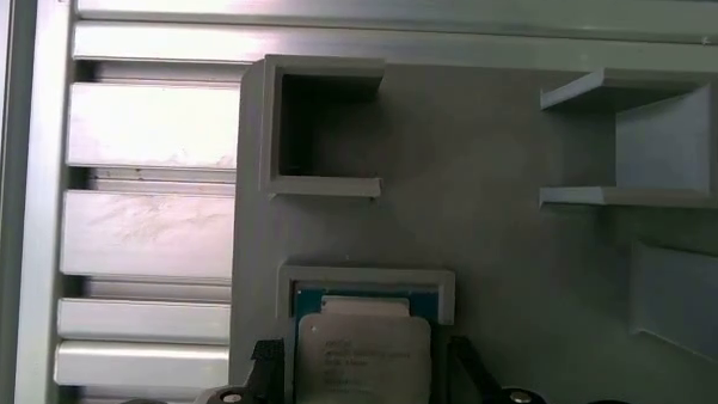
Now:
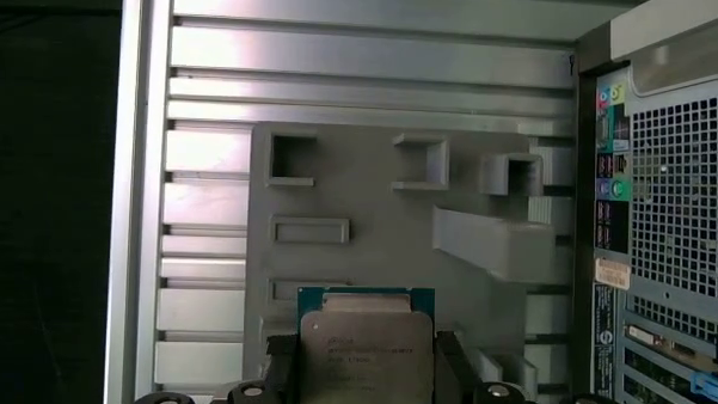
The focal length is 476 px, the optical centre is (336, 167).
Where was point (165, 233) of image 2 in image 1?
[67, 293]
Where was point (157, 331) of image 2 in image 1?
out of view
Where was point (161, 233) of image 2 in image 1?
[60, 293]
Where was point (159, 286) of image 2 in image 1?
[54, 403]
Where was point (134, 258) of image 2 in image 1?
[4, 345]
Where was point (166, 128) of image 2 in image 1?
[72, 79]
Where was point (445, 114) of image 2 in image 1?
[647, 47]
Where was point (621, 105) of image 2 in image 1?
out of view
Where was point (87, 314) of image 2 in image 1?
hidden
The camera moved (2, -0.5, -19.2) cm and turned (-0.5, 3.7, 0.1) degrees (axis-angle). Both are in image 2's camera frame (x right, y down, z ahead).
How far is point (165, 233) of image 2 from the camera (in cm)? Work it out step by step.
In image 1: (67, 293)
Lens distortion: small
Corrected for the turn = (67, 293) rotated by (0.5, -3.7, -0.1) degrees = (26, 294)
Parallax in x = 26 − 165 = -139 px
Pixels from centre = 26 − 336 = -310 px
Depth = (focal length × move right − pixels from centre × move ahead) / parallax = (476 × 2 − (-310) × (-19.2)) / (-139) = (952 − 5952) / (-139) = -5000 / (-139) = 36.0 cm
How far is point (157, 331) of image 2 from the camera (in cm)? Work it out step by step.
In image 1: out of view, so can't triangulate
Depth ≈ 35.6 cm
